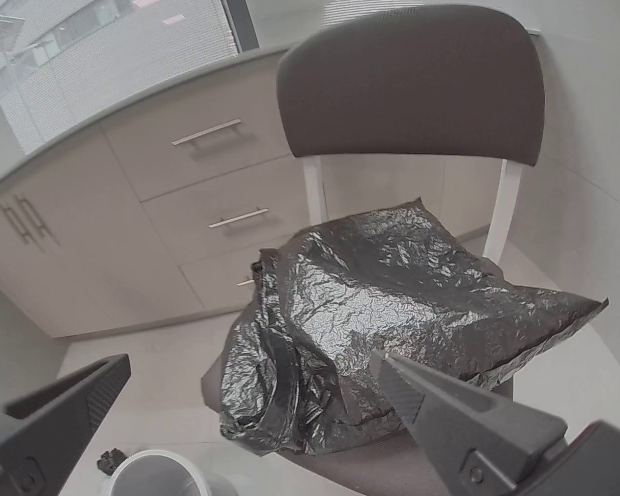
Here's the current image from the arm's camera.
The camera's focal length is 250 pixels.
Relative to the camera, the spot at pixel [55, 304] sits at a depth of 24 in.
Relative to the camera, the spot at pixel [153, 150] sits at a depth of 18 in.
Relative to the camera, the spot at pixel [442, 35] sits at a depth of 9 in.
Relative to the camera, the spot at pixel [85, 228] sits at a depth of 20 in.
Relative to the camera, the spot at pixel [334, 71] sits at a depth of 12 in.
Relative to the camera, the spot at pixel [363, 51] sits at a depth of 11 in.
